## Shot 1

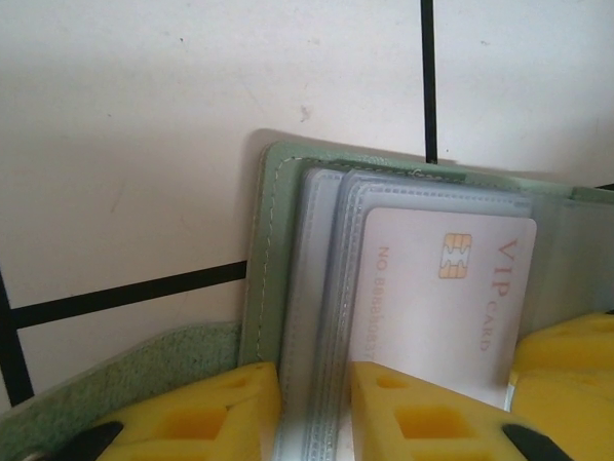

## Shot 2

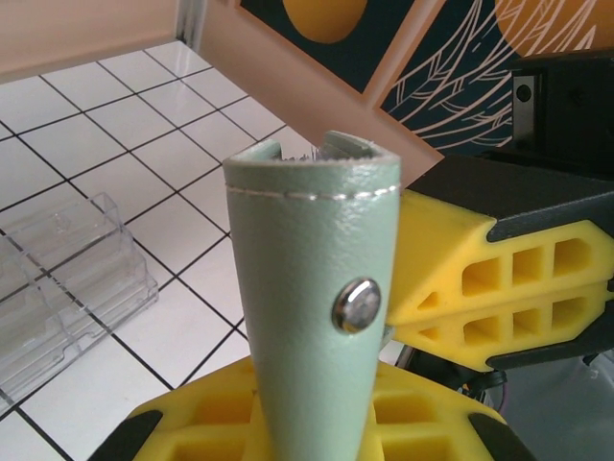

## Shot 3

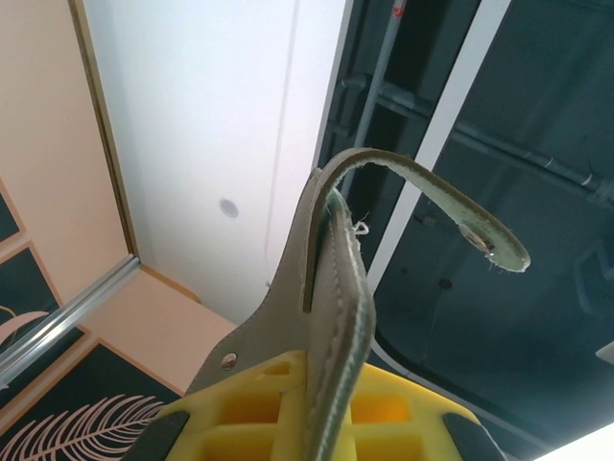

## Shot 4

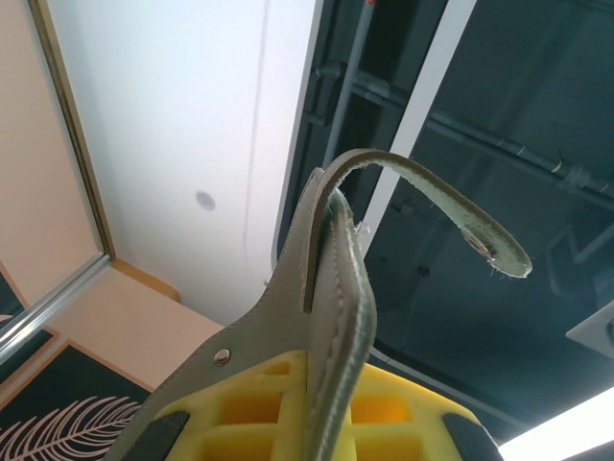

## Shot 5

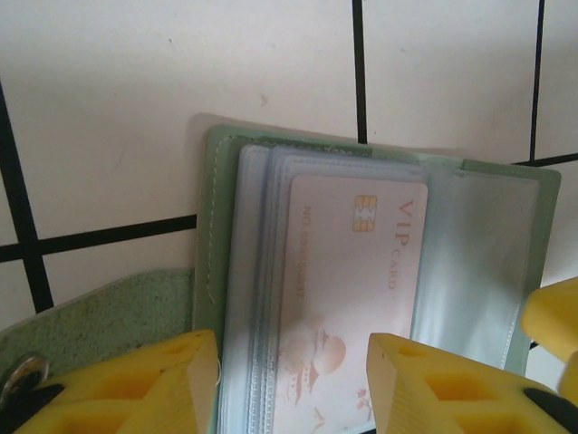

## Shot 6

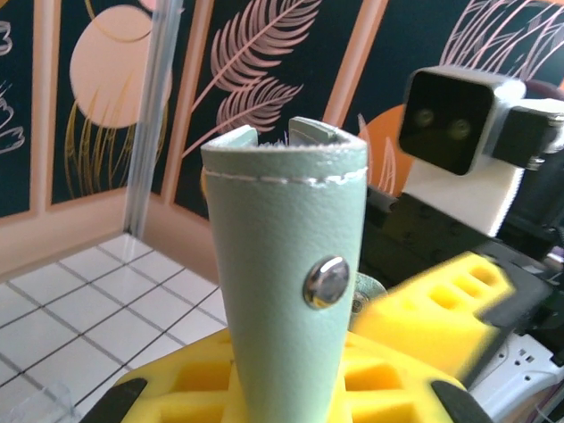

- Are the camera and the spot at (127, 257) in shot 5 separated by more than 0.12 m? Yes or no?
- No.
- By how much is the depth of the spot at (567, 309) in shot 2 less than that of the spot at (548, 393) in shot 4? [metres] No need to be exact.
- 2.72 m.
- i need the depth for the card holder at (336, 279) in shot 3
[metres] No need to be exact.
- ~0.08 m.
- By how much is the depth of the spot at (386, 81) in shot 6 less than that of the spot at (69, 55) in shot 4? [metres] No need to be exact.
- 1.50 m.
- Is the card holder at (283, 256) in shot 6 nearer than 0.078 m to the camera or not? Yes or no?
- Yes.
